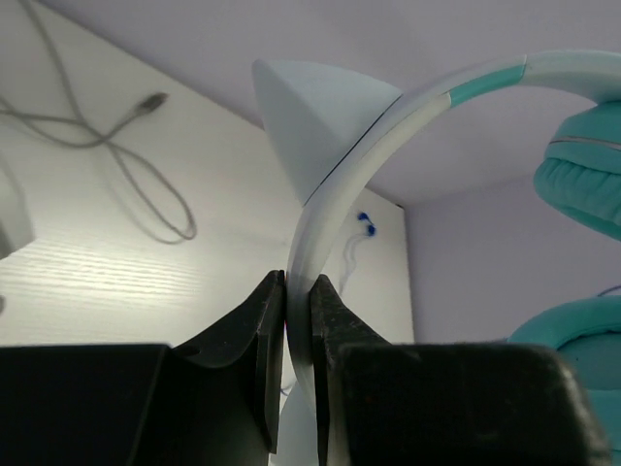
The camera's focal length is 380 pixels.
Where in the image can you see the white headband?
[335, 189]

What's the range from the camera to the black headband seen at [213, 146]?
Not in this picture

